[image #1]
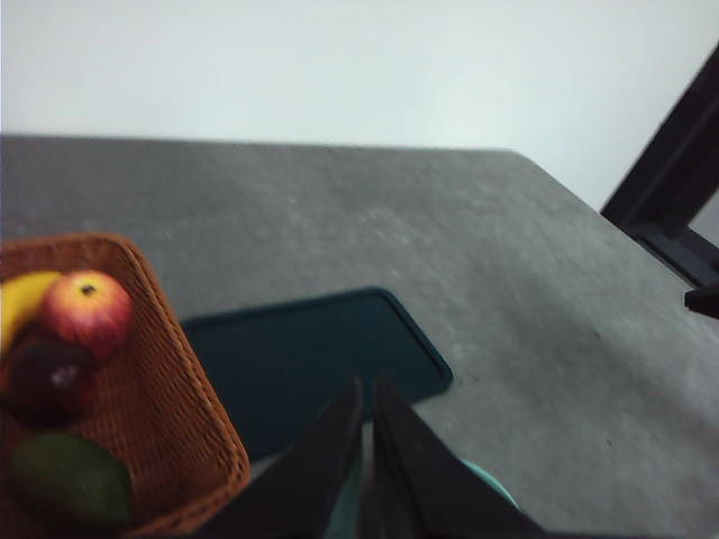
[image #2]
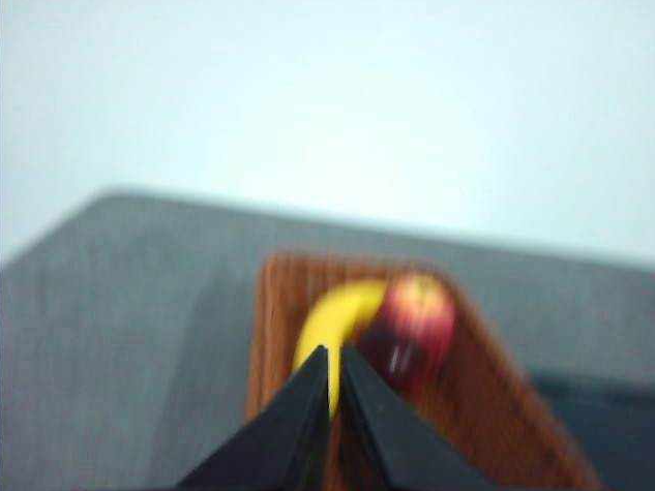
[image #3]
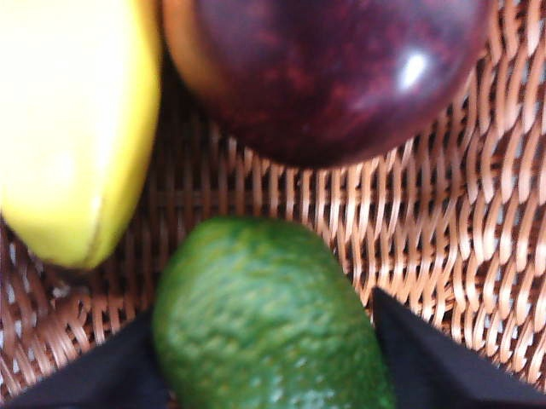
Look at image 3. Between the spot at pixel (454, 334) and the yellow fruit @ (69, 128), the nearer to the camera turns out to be the yellow fruit @ (69, 128).
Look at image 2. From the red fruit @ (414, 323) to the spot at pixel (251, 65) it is 46.9cm.
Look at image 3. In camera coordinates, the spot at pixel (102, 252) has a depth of 9.4cm.
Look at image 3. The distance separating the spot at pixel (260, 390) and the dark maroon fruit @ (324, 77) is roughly 6.1cm.
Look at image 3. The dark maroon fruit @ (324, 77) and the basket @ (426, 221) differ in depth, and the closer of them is the dark maroon fruit.
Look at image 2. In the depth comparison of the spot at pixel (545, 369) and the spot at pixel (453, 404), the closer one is the spot at pixel (453, 404).
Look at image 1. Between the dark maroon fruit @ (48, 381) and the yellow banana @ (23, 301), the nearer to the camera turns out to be the dark maroon fruit.
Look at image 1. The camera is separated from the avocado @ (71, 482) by 32.4cm.
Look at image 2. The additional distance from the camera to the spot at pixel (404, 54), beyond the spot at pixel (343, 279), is 19.7cm.
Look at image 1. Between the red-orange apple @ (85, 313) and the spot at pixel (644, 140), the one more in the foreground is the red-orange apple @ (85, 313).
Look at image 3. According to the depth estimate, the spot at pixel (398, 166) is 13.6cm from the camera.
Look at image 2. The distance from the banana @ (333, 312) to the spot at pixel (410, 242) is 37.1cm.
